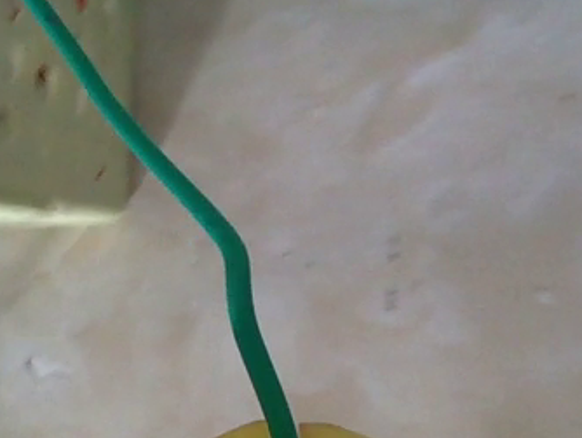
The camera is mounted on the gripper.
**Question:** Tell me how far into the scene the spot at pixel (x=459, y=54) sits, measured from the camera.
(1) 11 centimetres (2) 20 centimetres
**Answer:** 2

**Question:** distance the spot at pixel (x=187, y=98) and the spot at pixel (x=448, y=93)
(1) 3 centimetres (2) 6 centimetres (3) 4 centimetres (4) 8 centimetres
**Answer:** 4

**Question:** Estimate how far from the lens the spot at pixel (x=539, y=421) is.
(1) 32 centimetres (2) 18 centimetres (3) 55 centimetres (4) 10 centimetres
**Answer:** 2

